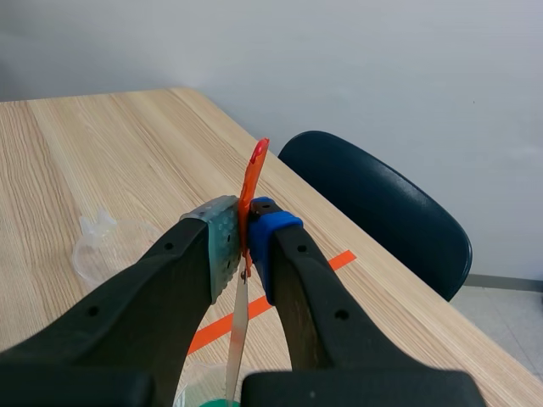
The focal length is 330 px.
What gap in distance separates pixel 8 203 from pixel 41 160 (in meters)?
0.111

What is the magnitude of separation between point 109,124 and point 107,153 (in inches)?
4.26

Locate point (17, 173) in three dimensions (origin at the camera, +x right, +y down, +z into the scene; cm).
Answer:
(-42.1, -4.6, 53.2)

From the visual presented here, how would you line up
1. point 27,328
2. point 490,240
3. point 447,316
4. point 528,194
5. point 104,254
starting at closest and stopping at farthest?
point 27,328 < point 104,254 < point 447,316 < point 528,194 < point 490,240

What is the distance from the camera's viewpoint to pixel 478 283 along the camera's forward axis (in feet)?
4.720

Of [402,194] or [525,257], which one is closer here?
[402,194]

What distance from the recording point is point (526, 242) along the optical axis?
1.306m

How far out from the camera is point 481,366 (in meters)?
0.430

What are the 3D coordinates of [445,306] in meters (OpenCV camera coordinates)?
(0.255, 0.158, 0.496)

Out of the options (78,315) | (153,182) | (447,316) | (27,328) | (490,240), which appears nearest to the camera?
(78,315)

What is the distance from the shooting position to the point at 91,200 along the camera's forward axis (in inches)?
20.49

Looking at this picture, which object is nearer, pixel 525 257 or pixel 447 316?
pixel 447 316

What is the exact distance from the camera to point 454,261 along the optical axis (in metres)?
0.523

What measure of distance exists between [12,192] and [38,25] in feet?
1.720

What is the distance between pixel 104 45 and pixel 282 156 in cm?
53.6

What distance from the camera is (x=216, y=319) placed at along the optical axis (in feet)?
1.339

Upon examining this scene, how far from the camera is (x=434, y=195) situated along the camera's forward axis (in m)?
1.155

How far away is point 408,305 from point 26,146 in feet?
2.286

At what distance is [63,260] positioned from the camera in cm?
43.0

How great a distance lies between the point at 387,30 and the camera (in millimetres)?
818

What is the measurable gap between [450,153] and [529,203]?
42.0 centimetres

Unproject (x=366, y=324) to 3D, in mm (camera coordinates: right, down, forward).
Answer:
(17, 23, 63)

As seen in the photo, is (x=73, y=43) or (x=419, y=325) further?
(x=73, y=43)
